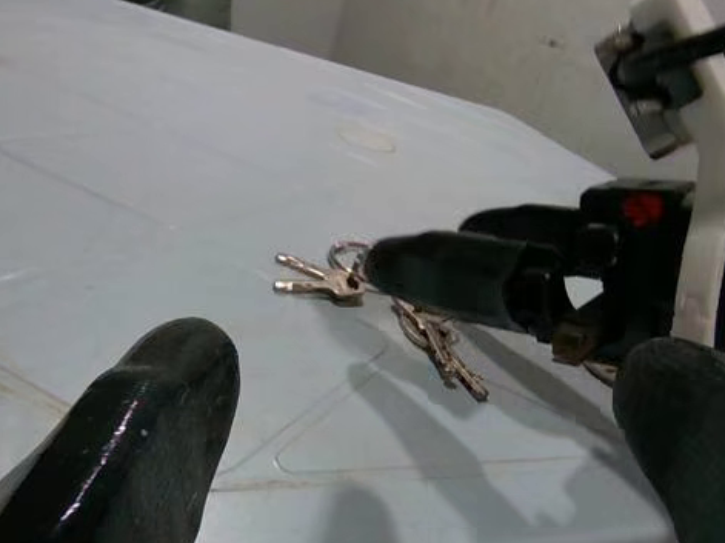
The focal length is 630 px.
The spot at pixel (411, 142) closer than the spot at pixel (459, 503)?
No.
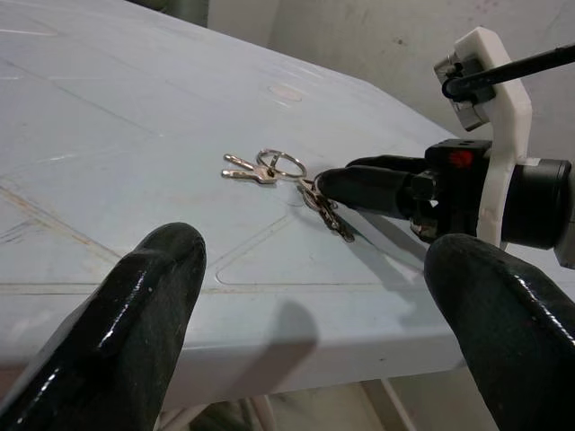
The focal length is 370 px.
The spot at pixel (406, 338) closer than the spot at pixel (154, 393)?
No.
